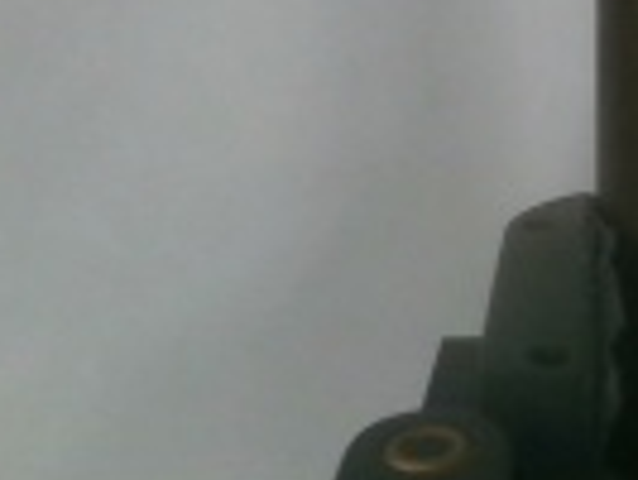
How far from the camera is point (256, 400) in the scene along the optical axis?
5.25 inches

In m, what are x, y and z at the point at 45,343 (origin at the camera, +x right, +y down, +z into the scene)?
(-0.031, 0.012, 0.138)

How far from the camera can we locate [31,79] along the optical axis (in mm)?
146

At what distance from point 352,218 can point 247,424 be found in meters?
0.028

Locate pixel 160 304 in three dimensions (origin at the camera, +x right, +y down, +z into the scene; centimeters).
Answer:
(-1.8, 0.8, 13.7)

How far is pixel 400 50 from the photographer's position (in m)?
0.142

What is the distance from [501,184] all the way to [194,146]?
0.039m

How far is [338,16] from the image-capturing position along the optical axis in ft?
0.471

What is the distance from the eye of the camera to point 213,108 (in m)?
0.142

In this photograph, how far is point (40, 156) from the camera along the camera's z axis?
14.3 cm

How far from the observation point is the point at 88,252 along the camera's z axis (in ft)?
0.458

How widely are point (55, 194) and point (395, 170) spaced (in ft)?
0.137

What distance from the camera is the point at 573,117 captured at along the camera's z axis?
0.137 metres

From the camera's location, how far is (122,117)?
143 millimetres

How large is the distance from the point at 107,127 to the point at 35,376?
32mm

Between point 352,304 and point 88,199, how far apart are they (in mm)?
35

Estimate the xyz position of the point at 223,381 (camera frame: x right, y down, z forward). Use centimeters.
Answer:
(-1.1, 1.7, 13.4)
